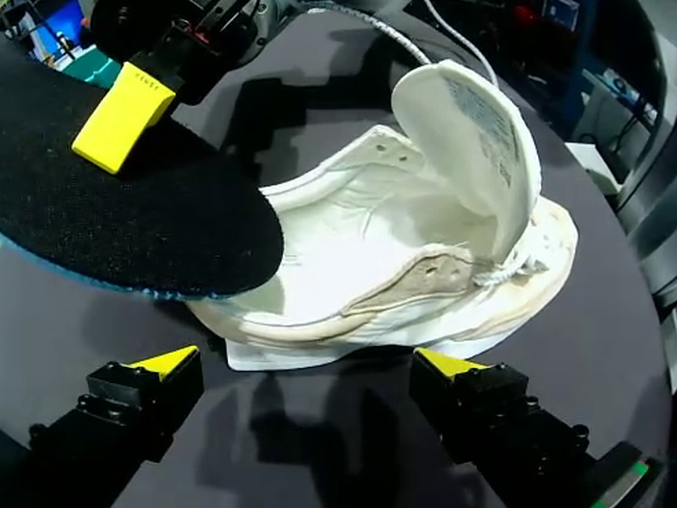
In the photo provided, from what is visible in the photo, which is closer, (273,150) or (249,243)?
(249,243)

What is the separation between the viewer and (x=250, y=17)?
114 mm

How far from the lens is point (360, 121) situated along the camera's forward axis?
0.32 metres

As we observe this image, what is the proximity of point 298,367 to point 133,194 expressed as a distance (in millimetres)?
145

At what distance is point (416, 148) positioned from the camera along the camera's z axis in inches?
5.38

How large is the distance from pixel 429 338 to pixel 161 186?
14.6 centimetres

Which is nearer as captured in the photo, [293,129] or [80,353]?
[80,353]

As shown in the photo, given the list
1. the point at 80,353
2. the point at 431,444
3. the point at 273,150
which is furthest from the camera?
the point at 273,150

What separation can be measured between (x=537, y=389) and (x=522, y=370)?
2.3 centimetres

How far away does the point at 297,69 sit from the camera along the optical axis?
0.41 m

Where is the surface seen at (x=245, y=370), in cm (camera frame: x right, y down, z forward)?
(-6.2, 7.9, 17.9)

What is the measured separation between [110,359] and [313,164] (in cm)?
27.1

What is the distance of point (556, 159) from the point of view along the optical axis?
291 mm

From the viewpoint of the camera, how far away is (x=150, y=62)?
80 millimetres

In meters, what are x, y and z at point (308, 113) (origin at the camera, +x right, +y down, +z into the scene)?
(-0.036, -0.177, 0.335)

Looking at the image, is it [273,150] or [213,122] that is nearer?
[273,150]

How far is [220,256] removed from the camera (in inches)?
3.93

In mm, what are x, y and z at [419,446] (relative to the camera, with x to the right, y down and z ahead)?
(56, 128, 157)

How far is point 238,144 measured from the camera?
30.8cm

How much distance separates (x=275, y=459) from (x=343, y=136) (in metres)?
0.31

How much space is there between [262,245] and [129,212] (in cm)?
5.6

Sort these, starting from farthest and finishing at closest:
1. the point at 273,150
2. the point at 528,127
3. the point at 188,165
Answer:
the point at 528,127 > the point at 273,150 > the point at 188,165

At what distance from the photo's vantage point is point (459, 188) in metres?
0.15
